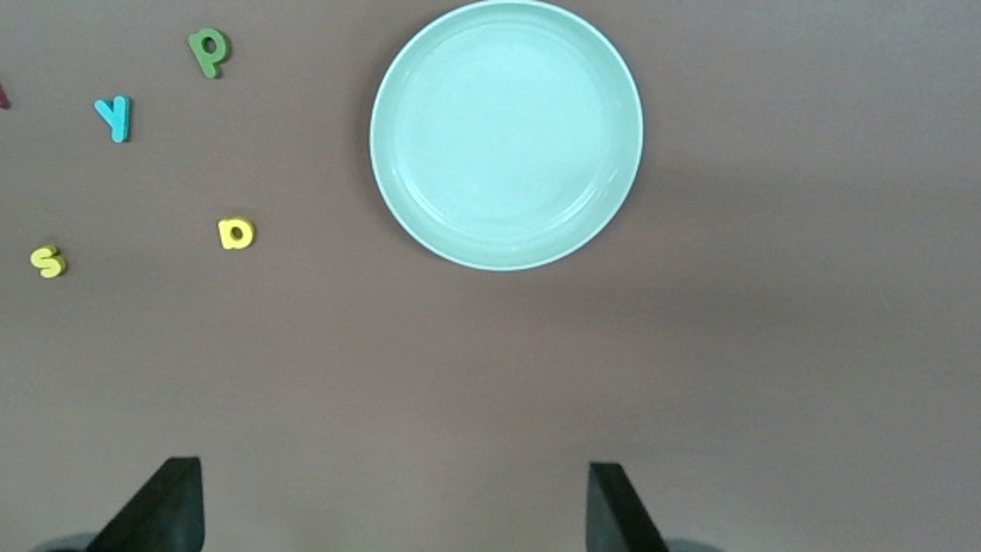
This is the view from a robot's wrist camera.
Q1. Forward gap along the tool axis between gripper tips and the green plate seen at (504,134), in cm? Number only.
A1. 34.3

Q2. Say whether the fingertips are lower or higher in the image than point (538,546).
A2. higher

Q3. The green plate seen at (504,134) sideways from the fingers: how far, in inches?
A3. right 2.4

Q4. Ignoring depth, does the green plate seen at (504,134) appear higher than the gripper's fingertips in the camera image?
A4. yes

